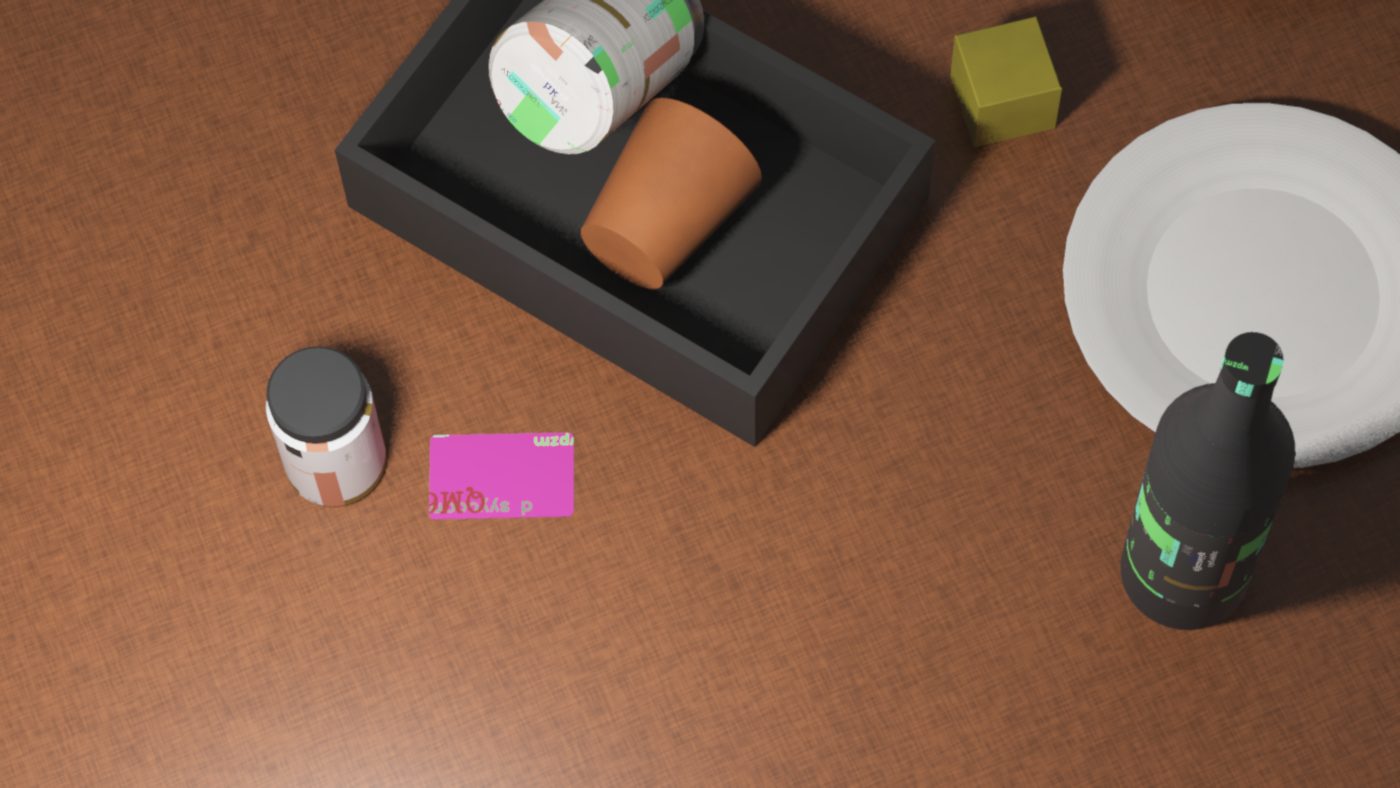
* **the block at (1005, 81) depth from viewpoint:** 6.8 feet
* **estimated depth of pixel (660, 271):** 6.6 feet
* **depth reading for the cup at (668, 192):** 6.6 feet
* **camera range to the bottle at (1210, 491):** 5.9 feet
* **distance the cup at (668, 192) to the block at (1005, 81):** 0.7 feet
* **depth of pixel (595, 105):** 6.5 feet
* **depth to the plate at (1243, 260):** 6.8 feet
